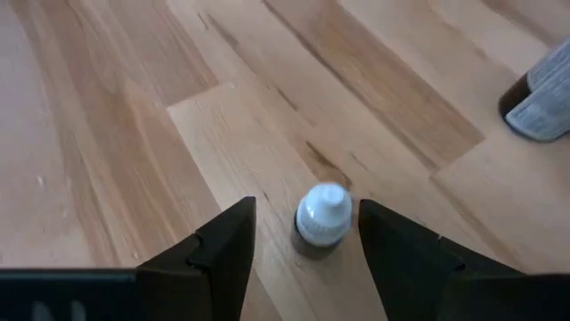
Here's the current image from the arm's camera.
<question>If you flipped this picture across its vertical axis, on which side of the white cap at (325, 206) would the small bottle at (535, 102) be: right or left?
a. right b. left</question>
<answer>b</answer>
<question>Would a gripper starting at the left edge of the image have less or more risk of hitting the small bottle at (535, 102) than one at the right edge?
a. more b. less</question>
<answer>b</answer>
<question>With pixel rows counted downward from the top edge, which has the smaller row number, the small bottle at (535, 102) or the white cap at (325, 206)?
a. the small bottle b. the white cap</question>
<answer>a</answer>
